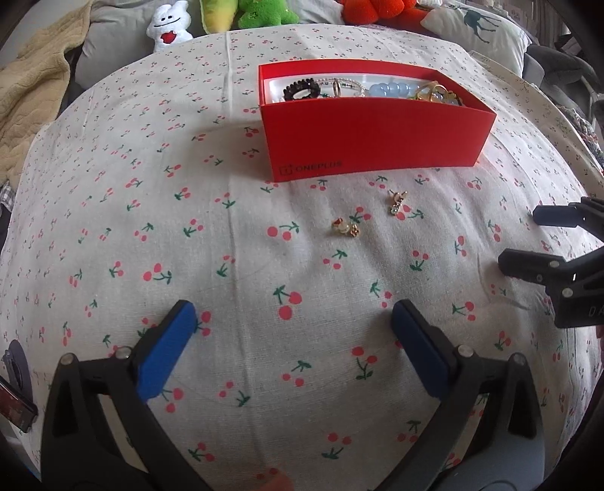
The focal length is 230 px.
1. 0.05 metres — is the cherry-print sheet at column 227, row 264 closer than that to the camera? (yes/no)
No
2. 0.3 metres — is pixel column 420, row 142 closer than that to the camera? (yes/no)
Yes
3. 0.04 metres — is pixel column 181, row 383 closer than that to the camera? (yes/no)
No
